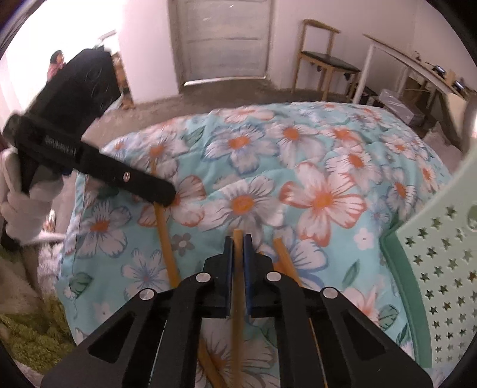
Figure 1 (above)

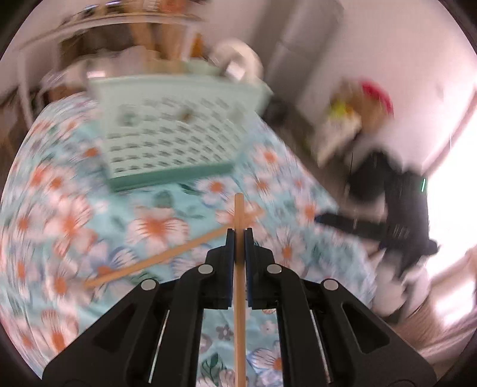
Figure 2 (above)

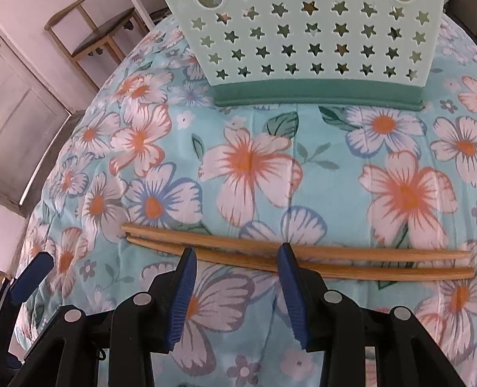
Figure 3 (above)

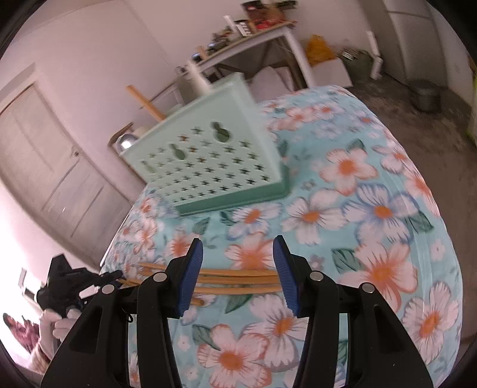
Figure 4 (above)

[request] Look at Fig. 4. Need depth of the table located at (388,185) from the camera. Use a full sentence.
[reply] The camera sees the table located at (388,185) at a depth of 13.5cm.
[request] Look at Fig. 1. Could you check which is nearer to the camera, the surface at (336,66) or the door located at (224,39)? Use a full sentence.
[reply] Comparing the surface at (336,66) and the door located at (224,39), the smaller distance from the camera belongs to the surface at (336,66).
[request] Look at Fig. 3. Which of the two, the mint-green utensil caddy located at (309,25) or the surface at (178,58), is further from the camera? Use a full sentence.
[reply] Of the mint-green utensil caddy located at (309,25) and the surface at (178,58), the more remote from the camera is the surface at (178,58).
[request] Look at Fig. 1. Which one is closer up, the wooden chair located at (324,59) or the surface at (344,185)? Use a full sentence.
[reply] Depth-wise, of the wooden chair located at (324,59) and the surface at (344,185), the nearer is the surface at (344,185).
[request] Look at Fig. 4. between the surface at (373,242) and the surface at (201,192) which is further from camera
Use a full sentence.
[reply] Of the surface at (373,242) and the surface at (201,192), the one sitting further away is the surface at (201,192).
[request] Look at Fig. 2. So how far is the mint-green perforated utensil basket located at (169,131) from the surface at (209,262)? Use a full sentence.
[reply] The direct distance between the mint-green perforated utensil basket located at (169,131) and the surface at (209,262) works out to 15.0cm.
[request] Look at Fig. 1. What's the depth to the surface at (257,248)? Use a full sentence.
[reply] The surface at (257,248) appears at a camera distance of 12.2cm.
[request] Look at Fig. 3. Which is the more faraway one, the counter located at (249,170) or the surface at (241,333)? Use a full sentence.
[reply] Between the counter located at (249,170) and the surface at (241,333), the object deeper in the scene is the counter located at (249,170).
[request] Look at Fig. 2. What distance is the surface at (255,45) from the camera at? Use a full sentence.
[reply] The surface at (255,45) sits 166.0cm from the camera.
